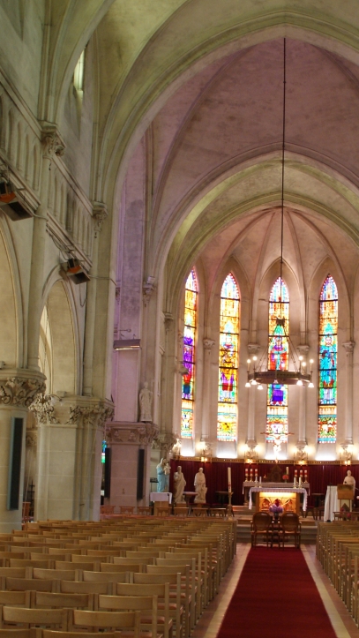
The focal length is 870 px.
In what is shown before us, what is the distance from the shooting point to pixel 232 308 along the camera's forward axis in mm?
50838

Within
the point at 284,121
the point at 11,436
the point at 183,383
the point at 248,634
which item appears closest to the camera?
the point at 248,634

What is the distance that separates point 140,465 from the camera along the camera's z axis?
34.3 meters

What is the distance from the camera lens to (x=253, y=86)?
3509 centimetres

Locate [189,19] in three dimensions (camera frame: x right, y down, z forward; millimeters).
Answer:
(319, -9207, 27429)

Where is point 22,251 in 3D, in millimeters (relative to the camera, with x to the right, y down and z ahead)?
(-3378, -1435, 19178)

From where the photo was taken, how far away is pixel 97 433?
82.8 ft

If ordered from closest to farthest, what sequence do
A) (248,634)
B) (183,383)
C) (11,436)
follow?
(248,634) → (11,436) → (183,383)

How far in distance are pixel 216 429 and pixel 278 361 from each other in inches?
211

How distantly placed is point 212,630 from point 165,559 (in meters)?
1.39

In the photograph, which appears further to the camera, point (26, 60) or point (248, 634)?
point (26, 60)

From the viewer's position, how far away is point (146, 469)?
34583mm

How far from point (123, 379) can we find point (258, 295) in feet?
57.1

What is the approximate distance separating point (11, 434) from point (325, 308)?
34.0 meters

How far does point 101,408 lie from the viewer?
25057 mm

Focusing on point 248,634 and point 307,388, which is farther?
point 307,388

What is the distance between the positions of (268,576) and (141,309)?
19.0 m

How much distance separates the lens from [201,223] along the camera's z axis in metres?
43.0

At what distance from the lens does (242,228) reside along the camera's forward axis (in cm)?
4912

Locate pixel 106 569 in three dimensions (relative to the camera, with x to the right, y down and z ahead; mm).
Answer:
(-730, 2499, 8654)

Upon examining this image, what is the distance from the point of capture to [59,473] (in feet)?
79.9

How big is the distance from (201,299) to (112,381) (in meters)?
15.2

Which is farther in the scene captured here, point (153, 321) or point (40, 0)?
point (153, 321)
